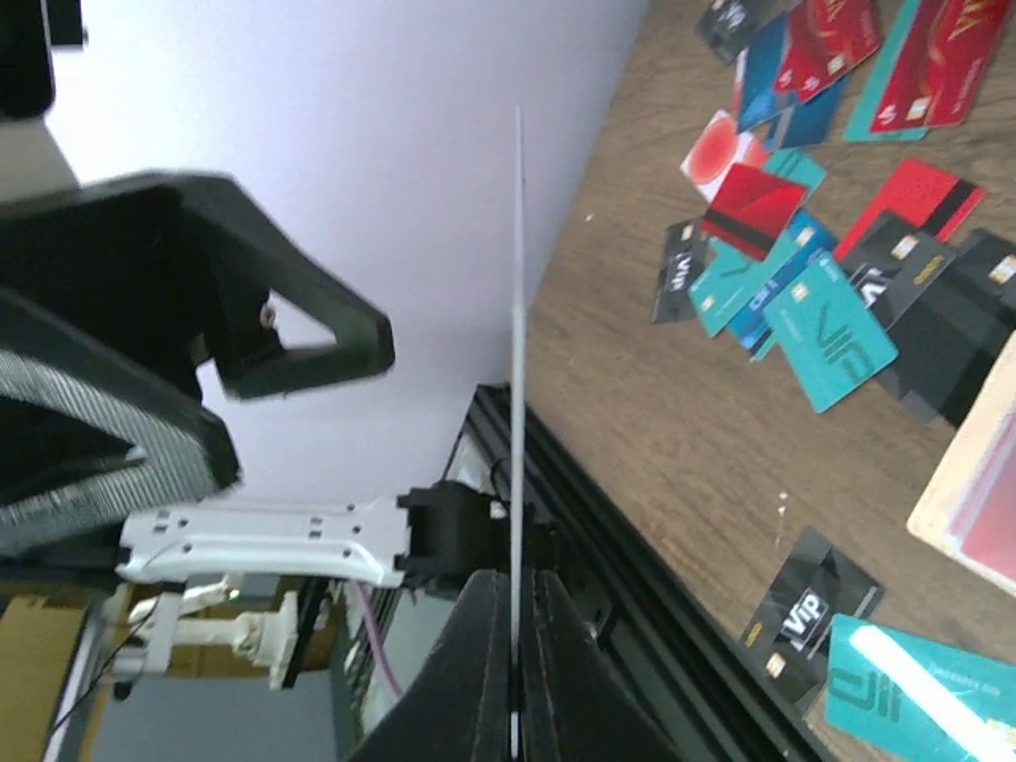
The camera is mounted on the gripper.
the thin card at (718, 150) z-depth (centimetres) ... 48.3
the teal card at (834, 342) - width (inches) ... 2.1
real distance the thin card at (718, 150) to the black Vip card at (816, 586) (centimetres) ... 32.9
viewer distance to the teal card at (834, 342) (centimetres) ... 35.2
